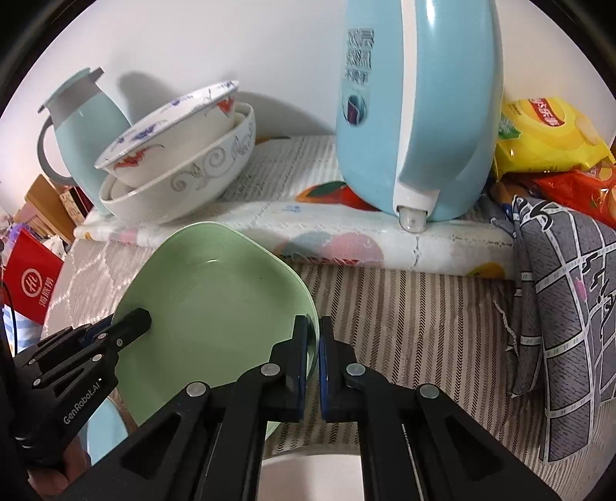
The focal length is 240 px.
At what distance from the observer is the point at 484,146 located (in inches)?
4.71

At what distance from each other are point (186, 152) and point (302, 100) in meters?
0.17

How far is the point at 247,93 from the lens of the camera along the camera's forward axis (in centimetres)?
24.2

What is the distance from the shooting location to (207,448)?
0.163 feet

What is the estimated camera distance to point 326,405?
0.07 metres

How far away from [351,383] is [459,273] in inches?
4.91

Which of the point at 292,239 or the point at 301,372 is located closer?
the point at 301,372

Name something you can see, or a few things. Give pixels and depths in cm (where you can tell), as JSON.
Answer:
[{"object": "stacked bowls", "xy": [181, 161]}, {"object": "green plate", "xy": [215, 304], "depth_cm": 15.0}]

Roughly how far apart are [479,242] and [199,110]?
23.4 cm

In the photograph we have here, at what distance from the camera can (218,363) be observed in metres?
0.14

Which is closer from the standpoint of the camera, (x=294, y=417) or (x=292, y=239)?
(x=294, y=417)

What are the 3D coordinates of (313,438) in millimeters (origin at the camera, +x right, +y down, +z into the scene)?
(0, 113, 121)

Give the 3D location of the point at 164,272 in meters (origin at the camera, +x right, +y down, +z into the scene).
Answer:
(-0.113, 0.007, 0.154)

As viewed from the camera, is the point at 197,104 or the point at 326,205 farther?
the point at 197,104

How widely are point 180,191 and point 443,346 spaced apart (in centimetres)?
23.0

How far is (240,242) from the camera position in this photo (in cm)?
14.2

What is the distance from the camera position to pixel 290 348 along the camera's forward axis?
0.09 m

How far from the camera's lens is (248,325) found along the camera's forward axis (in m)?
0.14
